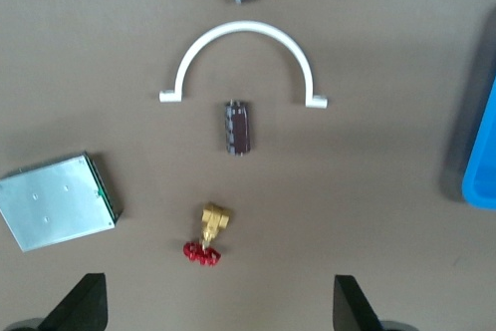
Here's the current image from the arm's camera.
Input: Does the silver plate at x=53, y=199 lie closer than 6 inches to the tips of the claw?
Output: No
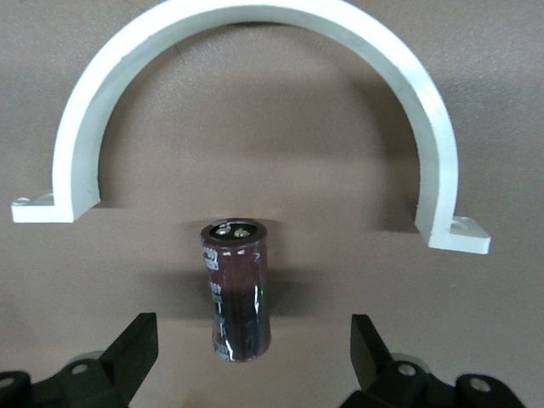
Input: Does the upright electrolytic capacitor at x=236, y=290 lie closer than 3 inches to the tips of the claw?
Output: Yes
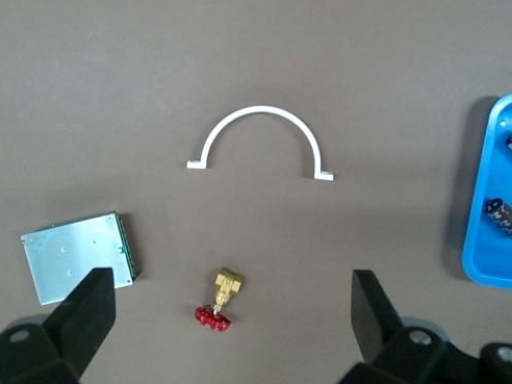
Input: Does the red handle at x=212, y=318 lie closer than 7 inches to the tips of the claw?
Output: No
